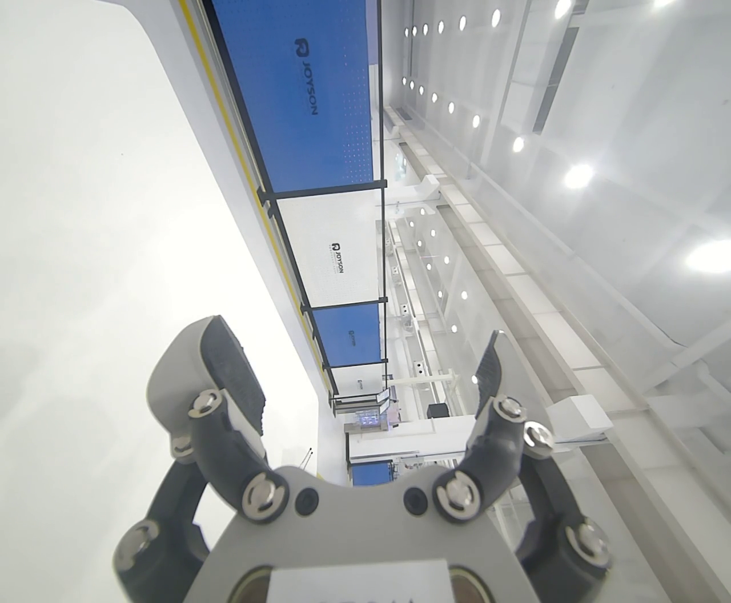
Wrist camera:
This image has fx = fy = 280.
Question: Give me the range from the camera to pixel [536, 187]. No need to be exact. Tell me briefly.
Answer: About 345 centimeters from the camera.

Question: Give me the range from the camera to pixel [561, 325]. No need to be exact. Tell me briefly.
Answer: About 338 centimeters from the camera.

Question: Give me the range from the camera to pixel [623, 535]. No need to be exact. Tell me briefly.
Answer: About 247 centimeters from the camera.

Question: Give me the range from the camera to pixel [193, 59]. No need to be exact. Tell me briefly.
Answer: About 138 centimeters from the camera.

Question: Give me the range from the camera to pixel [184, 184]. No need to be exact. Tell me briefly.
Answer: About 32 centimeters from the camera.

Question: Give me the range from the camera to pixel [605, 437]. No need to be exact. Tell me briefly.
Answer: About 275 centimeters from the camera.

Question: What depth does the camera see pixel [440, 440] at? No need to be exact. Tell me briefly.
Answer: 388 centimeters or so.

